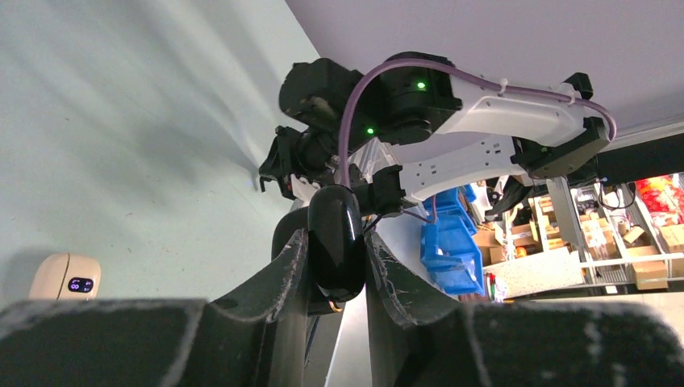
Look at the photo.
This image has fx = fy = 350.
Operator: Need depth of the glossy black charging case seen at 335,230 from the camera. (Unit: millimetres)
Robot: From where the picture was taken, the glossy black charging case seen at 335,230 is about 141 millimetres away.
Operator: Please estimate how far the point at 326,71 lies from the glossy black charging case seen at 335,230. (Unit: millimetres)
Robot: As the crow flies, the point at 326,71 to the glossy black charging case seen at 335,230 is 221 millimetres.
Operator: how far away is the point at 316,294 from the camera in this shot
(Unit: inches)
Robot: From where the picture was taken, the point at 316,294 is about 6 inches away.
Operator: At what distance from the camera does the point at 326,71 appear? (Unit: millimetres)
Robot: The point at 326,71 appears at a camera distance of 321 millimetres.
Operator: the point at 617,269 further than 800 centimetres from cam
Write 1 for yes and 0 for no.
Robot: 0
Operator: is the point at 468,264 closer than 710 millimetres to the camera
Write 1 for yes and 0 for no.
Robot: 0
